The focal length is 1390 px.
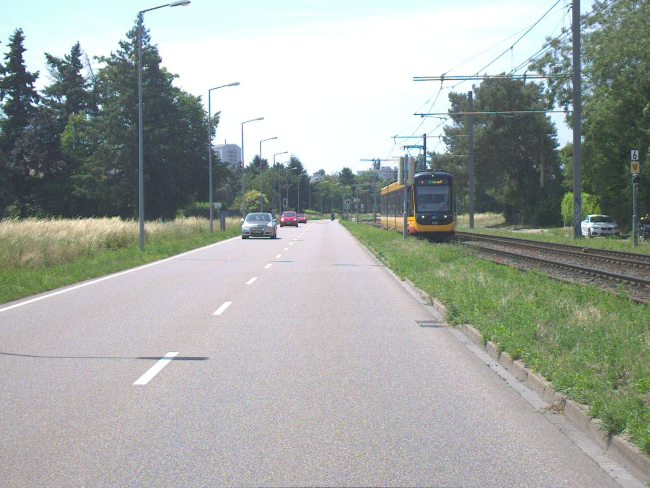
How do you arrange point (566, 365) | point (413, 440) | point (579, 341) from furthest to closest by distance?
point (579, 341), point (566, 365), point (413, 440)

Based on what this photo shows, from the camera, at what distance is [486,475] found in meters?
8.21

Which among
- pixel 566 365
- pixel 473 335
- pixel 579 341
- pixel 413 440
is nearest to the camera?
pixel 413 440

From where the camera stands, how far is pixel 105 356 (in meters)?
15.1

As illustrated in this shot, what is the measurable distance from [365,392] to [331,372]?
156cm

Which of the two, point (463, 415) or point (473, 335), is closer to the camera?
point (463, 415)

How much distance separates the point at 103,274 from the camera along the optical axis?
32.9m

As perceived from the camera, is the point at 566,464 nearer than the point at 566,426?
Yes

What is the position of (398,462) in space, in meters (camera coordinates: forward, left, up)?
(8.83, -0.47, -1.37)

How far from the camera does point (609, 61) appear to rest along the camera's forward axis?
248 feet

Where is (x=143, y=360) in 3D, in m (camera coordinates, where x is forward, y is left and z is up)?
(14.63, 1.90, -1.22)

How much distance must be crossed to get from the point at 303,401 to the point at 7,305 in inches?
503

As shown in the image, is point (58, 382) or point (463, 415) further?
point (58, 382)

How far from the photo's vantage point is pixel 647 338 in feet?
42.2

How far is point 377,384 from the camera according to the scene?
501 inches

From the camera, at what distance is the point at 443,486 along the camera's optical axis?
7793mm

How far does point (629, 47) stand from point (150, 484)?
62978mm

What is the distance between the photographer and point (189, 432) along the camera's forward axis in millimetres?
9758

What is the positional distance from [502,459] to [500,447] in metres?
0.43

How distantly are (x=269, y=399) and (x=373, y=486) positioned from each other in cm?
381

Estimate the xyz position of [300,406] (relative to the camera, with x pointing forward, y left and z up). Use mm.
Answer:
(11235, 195, -1302)

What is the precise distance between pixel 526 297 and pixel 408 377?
6.57 metres

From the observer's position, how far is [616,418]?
9.01 meters
